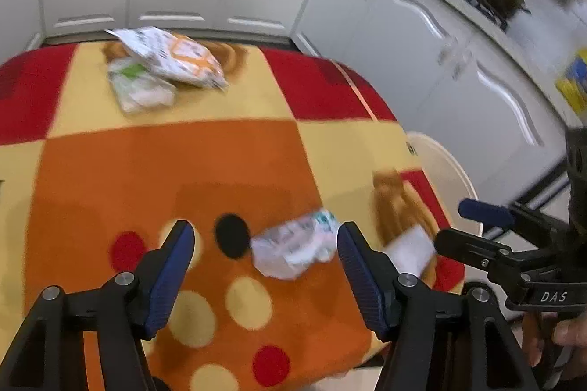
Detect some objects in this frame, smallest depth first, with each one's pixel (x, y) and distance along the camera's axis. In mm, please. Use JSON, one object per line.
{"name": "clear plastic packet", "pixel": [284, 251], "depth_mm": 157}
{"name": "white paper", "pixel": [412, 251], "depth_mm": 179}
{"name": "clear plastic packet", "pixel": [135, 89], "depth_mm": 221}
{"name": "clear plastic packet", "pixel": [166, 55], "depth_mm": 252}

